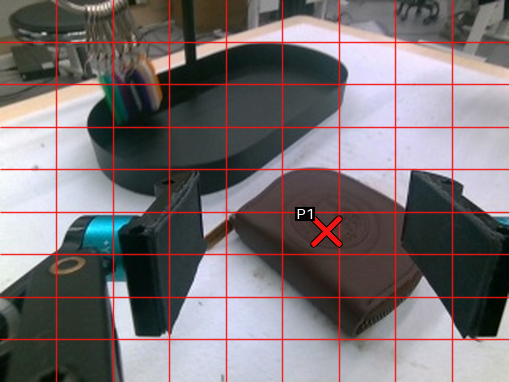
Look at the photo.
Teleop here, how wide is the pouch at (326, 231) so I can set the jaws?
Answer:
0.11m.
